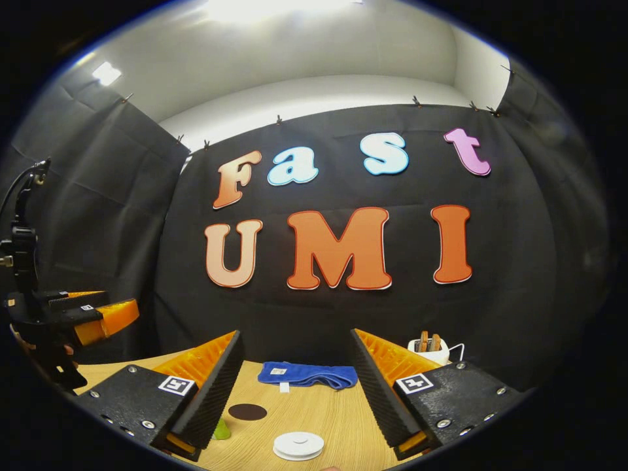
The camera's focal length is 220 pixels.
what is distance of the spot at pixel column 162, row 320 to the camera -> Its depth is about 70.6cm.
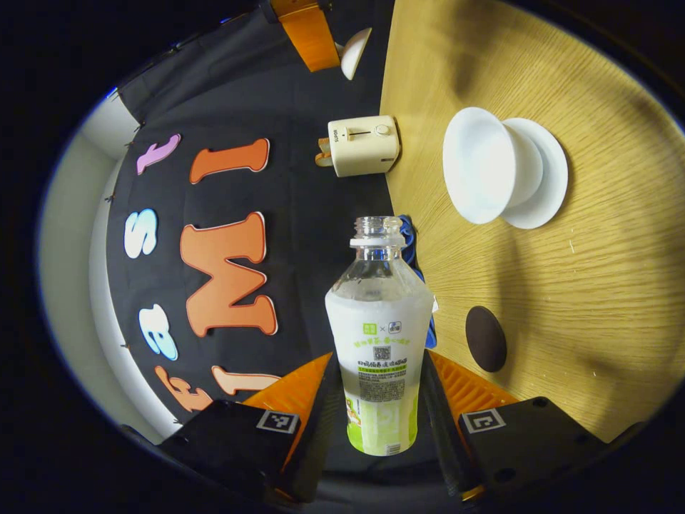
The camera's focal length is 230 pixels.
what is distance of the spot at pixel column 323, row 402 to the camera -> Its depth is about 8.1cm.
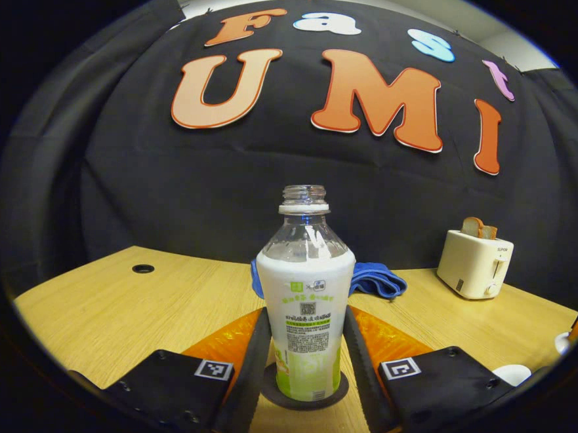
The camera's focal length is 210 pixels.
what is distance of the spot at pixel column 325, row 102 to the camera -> Its depth is about 41.0cm.
